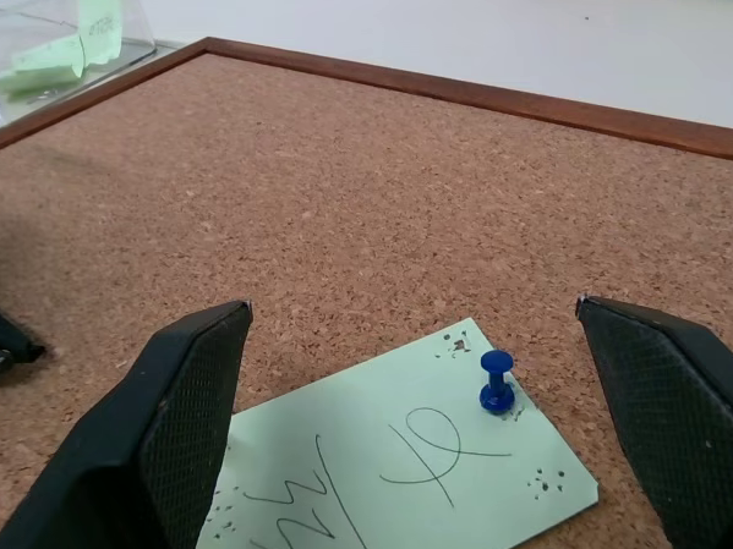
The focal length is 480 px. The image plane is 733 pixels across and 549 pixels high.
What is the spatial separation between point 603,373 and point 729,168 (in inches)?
4.53

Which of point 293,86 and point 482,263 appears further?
point 293,86

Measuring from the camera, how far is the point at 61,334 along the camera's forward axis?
13.8cm

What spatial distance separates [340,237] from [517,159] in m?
0.073

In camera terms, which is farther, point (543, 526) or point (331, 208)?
point (331, 208)

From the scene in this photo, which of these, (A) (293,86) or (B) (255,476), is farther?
(A) (293,86)

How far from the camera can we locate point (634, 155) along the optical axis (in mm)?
169

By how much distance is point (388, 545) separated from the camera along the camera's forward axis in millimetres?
89

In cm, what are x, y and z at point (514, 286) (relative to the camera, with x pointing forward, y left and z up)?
(13.1, -4.0, -0.3)

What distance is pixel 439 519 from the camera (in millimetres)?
91

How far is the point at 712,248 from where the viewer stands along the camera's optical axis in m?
0.133

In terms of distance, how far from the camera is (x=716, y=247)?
0.133 metres

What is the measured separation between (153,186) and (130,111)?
0.283 ft

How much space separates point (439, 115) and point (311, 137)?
0.056 meters

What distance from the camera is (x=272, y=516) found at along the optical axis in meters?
0.095

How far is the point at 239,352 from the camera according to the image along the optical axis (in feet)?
0.315

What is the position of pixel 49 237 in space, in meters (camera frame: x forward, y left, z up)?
(0.174, 0.115, 0.013)

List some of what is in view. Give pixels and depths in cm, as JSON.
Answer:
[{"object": "green note", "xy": [386, 473], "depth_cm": 9.9}, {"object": "blue pushpin", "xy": [497, 382], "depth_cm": 10.2}]
